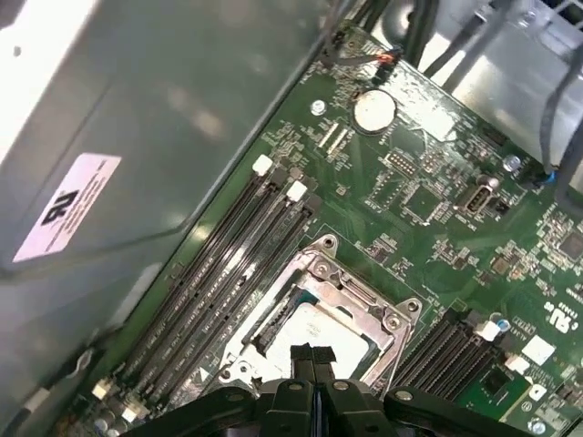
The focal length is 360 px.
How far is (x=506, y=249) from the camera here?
187mm

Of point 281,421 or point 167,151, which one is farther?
point 167,151

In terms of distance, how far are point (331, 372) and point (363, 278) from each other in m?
0.073

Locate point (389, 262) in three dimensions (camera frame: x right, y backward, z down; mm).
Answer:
(52, -192, 21)

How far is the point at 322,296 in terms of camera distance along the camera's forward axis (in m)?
0.189

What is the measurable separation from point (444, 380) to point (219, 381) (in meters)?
0.124

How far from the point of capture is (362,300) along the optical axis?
0.189 meters

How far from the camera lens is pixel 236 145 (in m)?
0.179

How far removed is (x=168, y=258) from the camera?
19.9cm

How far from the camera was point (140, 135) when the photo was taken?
0.305ft

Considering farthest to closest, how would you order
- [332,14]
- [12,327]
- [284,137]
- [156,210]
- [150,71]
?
[284,137]
[332,14]
[156,210]
[12,327]
[150,71]

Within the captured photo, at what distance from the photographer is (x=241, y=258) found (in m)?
0.196

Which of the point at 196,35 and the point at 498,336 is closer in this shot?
the point at 196,35

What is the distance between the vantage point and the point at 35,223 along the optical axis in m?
0.078

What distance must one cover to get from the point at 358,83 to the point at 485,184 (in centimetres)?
8.0

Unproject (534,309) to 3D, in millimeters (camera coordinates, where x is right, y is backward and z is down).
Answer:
(129, -189, 46)

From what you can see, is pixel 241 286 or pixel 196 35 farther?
pixel 241 286

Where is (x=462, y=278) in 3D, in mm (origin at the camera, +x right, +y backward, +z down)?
(91, -190, 29)

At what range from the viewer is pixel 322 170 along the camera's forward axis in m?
0.190

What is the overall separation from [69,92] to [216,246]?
0.139 meters

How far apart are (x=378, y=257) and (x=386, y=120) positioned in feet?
0.231

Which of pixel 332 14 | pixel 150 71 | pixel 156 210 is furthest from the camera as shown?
pixel 332 14
